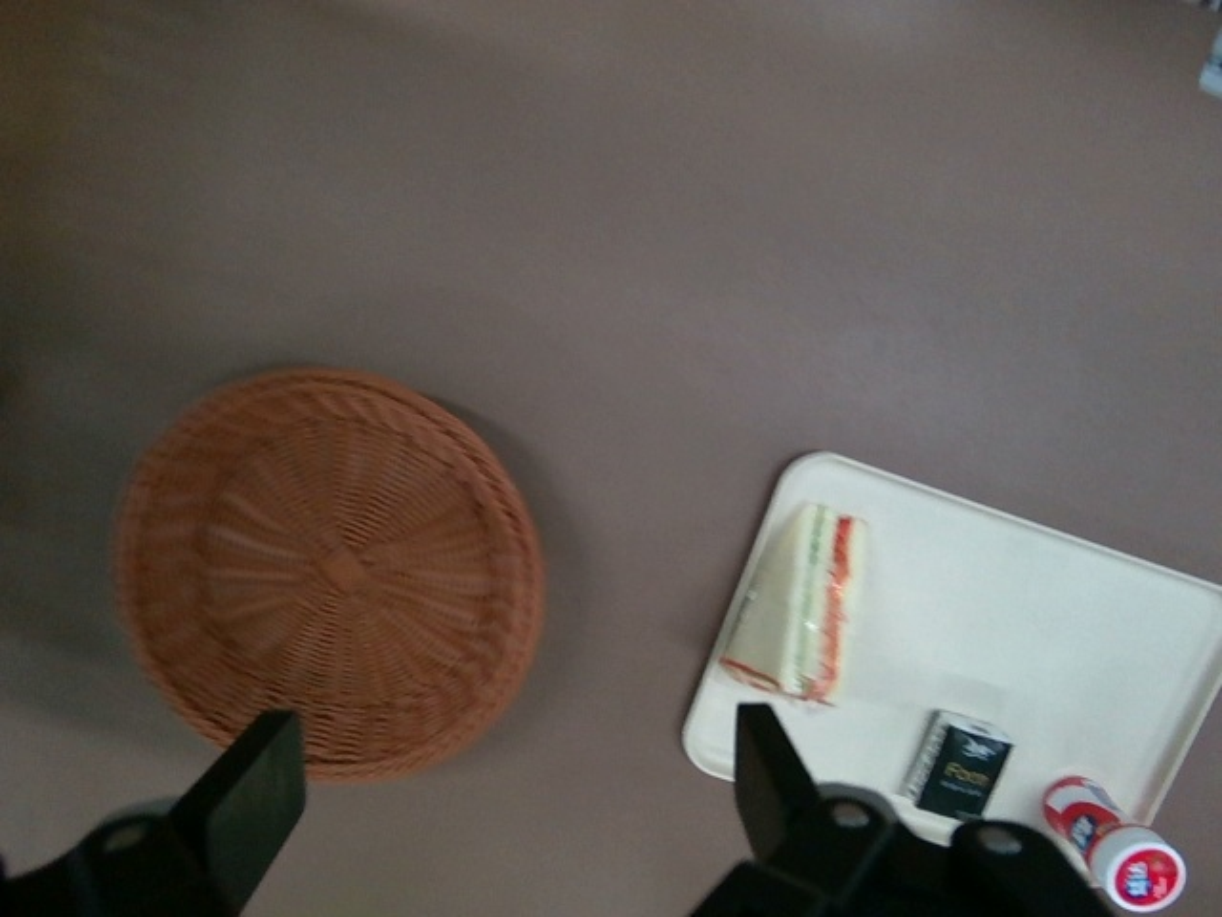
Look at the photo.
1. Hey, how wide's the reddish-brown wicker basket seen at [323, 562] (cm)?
29.3cm
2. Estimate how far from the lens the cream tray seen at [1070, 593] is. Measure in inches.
21.9in
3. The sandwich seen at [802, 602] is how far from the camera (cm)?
55.4cm
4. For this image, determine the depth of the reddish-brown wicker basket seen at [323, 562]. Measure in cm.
54.3cm
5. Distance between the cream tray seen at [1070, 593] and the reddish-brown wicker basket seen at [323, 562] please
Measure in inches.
22.0in
